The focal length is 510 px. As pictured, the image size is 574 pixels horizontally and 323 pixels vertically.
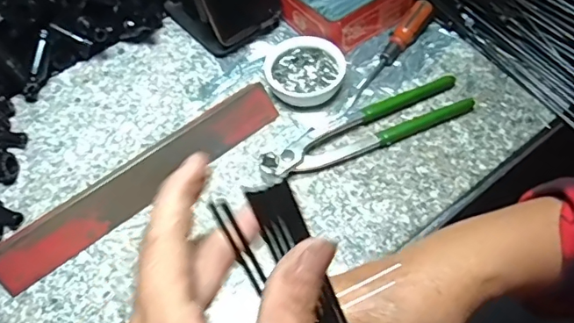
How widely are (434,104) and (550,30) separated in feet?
0.451

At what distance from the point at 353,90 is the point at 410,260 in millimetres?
233

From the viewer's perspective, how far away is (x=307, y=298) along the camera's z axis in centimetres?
18.0

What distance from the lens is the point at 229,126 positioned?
457 mm

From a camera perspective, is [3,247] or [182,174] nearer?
[182,174]

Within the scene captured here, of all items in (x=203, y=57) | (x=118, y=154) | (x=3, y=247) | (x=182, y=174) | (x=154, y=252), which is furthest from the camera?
(x=203, y=57)

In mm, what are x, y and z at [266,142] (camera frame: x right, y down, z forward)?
(-18, -17, 460)

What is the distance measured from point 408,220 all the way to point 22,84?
0.376m

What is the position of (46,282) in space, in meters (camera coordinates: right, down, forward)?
(-0.184, 0.093, 0.395)

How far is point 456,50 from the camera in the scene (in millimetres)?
513

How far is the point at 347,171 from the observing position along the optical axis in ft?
1.437

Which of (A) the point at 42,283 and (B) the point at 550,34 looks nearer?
(A) the point at 42,283

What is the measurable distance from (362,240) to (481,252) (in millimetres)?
129

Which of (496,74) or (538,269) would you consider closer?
(538,269)

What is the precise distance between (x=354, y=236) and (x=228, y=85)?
0.197 meters

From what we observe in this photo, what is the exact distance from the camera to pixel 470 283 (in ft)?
0.903

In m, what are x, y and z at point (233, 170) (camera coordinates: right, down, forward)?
(-0.046, 0.008, 0.445)

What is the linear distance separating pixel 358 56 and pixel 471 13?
0.399 feet

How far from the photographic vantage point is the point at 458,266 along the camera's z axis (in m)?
0.278

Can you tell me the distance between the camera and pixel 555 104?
1.534ft

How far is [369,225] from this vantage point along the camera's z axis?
1.342 ft

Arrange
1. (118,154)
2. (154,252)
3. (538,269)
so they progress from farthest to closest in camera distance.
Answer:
(118,154)
(538,269)
(154,252)

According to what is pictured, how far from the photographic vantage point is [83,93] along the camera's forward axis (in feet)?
1.666
